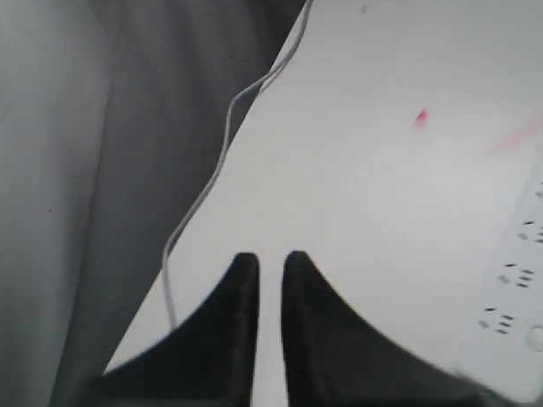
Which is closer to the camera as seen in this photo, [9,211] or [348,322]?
[348,322]

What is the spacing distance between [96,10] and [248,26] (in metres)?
0.400

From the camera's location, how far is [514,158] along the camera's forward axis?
444 mm

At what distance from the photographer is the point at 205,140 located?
3.201ft

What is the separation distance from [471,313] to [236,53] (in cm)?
81.4

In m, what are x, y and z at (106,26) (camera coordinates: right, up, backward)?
(-0.296, 0.317, -0.762)

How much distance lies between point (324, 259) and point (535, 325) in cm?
22.2

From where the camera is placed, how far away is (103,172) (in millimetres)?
791

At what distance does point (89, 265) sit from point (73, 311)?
84 millimetres

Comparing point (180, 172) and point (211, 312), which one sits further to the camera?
point (180, 172)

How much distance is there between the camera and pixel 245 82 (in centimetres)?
105.4

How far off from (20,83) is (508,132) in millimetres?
682

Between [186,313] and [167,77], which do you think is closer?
[186,313]

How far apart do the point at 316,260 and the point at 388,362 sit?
457mm

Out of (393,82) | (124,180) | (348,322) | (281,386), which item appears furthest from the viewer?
(124,180)

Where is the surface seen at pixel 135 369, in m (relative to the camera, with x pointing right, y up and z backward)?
(-0.019, -0.023, -0.062)

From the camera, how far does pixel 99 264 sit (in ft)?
2.652

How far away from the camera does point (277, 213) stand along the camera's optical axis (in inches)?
22.98

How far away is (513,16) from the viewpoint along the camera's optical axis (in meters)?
0.517

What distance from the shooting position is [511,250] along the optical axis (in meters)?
0.379

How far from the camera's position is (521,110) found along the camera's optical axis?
0.462 m

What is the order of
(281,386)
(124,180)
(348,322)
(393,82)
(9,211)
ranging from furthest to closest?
1. (124,180)
2. (9,211)
3. (393,82)
4. (281,386)
5. (348,322)

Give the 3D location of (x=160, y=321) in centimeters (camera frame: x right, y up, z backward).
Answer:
(-15.7, -16.8, -61.9)
